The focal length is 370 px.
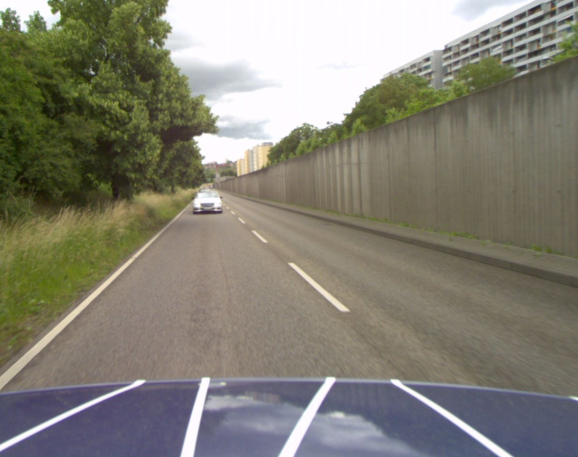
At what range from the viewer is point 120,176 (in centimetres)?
1420

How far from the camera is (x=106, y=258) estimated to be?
827 centimetres

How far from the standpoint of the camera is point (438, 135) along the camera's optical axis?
10462mm

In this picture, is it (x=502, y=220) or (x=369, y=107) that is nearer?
(x=502, y=220)

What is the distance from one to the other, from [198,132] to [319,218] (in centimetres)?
671

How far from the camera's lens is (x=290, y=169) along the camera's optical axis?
2730cm

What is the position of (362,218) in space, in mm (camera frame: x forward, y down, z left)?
(15674, -460, -2646)

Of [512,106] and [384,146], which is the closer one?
[512,106]

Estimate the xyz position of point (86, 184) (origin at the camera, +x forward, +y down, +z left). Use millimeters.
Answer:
(12973, -1672, 7938)

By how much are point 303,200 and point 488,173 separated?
1585 centimetres

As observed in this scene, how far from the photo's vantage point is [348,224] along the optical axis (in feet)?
47.7

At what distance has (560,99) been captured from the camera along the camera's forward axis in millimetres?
7221

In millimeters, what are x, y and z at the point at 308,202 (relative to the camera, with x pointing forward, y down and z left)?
(23116, -1619, -900)

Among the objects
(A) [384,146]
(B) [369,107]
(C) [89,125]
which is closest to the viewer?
(C) [89,125]

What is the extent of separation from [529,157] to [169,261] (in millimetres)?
7514

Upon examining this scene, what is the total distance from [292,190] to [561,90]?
20.3 metres

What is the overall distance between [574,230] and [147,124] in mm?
12279

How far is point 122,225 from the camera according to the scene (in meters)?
10.3

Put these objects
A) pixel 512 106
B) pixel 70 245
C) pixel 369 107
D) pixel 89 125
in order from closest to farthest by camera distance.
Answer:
pixel 70 245, pixel 512 106, pixel 89 125, pixel 369 107

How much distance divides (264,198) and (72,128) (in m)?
30.2

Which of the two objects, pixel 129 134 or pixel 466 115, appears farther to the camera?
pixel 129 134

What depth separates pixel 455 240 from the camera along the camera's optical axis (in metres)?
10.2

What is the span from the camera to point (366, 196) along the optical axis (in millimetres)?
15067
